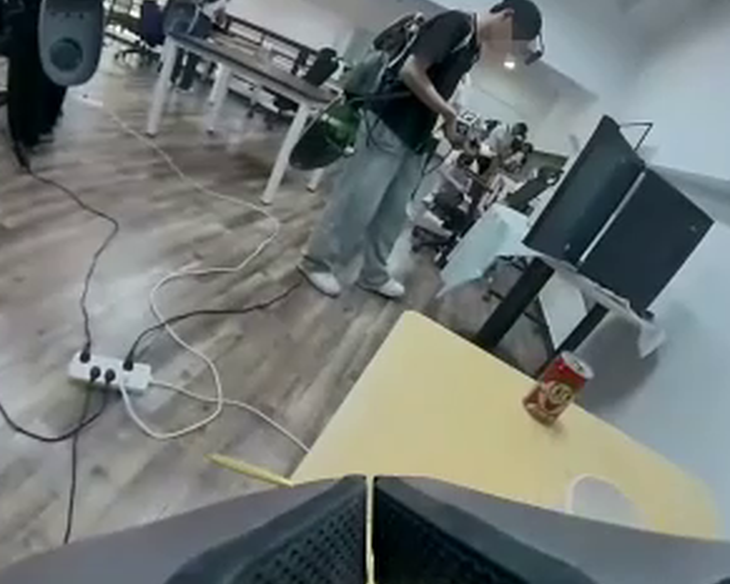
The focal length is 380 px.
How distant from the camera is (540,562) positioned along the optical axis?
63 millimetres

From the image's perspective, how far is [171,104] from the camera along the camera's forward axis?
325.9cm

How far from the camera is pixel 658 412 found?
1.299 metres

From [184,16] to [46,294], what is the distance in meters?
3.289

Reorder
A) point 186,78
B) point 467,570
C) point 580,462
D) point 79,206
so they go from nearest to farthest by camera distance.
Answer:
point 467,570, point 580,462, point 79,206, point 186,78

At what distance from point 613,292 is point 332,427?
144.4cm

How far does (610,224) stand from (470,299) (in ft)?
4.585

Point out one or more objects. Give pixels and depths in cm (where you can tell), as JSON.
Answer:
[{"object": "cup", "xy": [603, 500], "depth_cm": 25.9}, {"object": "spoon", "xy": [252, 464]}]

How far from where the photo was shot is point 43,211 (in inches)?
52.74

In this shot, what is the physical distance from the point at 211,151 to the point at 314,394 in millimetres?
2221

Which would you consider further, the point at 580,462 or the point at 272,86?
the point at 272,86

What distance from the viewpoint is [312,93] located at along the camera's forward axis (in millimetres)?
2081

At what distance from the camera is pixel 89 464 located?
75.9 cm

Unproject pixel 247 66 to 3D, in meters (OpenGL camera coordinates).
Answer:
(-0.712, 1.364, -2.034)

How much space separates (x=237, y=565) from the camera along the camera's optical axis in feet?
0.225

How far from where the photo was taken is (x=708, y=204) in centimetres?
157.2

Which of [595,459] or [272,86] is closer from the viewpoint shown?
[595,459]

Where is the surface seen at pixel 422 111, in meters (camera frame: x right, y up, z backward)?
(0.232, 0.729, -1.430)
